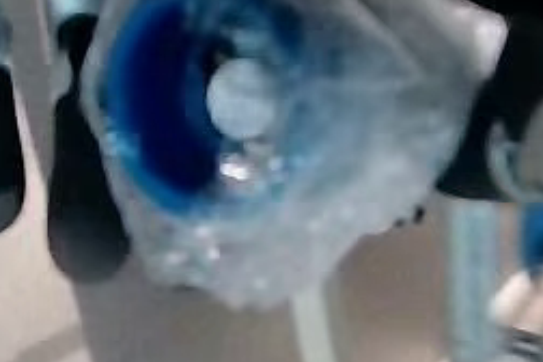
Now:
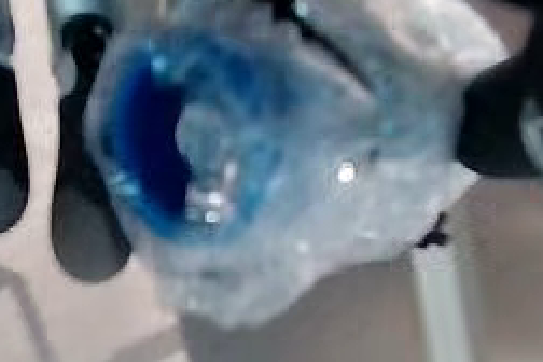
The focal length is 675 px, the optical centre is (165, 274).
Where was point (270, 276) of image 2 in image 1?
moved
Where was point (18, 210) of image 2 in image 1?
on the gripper
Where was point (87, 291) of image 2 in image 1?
out of view
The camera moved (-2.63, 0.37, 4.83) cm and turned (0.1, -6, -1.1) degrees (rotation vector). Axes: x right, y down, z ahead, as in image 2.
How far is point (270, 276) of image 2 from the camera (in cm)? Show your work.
In image 1: it moved, so can't triangulate
Depth by eye: about 15.1 cm
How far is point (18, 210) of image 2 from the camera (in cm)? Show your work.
In image 1: it moves with the camera, so can't triangulate
Depth by eye: about 15.8 cm
